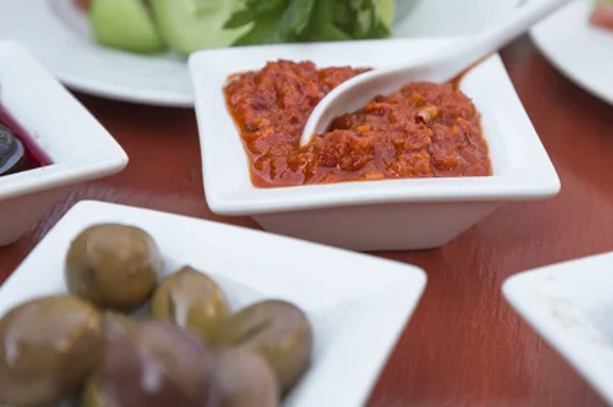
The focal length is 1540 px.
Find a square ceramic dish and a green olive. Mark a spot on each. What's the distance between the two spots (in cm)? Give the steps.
Square ceramic dish: pixel (369, 198), depth ≈ 35.6 cm
Green olive: pixel (113, 266), depth ≈ 32.4 cm
Difference across the image ≈ 5.4 cm
Depth difference = 35.6 - 32.4 = 3.2 cm
Distance = sqrt(difference across the image^2 + depth difference^2) = sqrt(5.4^2 + 3.2^2) = 6.3 cm
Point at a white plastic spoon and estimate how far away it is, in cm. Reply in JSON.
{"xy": [460, 51], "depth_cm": 41.4}
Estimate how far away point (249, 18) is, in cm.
43.6
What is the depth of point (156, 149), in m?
0.44
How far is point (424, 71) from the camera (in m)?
0.41
